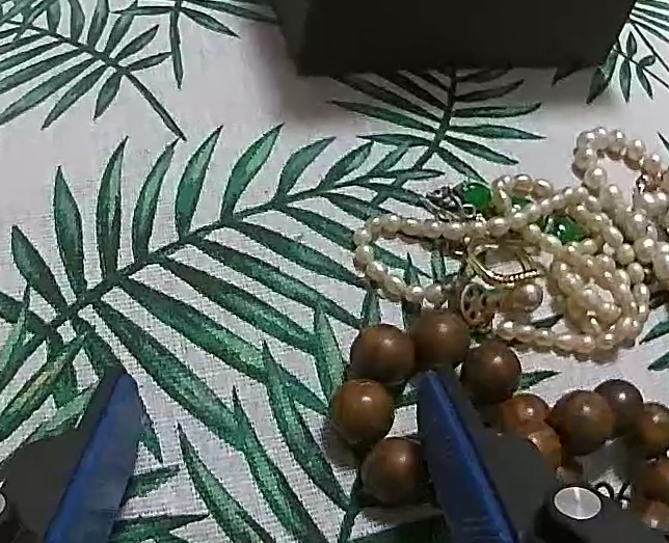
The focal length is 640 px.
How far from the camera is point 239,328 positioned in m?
0.144

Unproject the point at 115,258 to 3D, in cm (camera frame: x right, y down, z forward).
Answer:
(-5.2, -0.3, 14.8)

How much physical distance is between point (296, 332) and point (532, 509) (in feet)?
0.250

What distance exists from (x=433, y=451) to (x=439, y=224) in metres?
0.069

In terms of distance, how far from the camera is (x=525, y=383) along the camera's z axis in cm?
14.8

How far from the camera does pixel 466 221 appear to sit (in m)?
0.169

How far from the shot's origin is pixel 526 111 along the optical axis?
206 mm

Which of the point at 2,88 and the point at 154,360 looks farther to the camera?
the point at 2,88

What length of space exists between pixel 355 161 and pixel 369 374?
0.068 m

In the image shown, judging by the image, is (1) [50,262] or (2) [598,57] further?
(2) [598,57]

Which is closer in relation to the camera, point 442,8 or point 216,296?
point 216,296

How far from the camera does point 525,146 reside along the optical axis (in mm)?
196

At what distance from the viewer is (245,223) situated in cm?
16.0

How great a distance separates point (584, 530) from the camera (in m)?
0.074

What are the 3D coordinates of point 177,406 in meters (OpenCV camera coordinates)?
(-0.033, 0.029, 0.131)

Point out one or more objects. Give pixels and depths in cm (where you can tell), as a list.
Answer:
- brown wooden bead bracelet [491, 370]
- black box [449, 3]: 18.3 cm

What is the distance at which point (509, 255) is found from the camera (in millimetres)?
168

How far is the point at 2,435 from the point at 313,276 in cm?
8.1
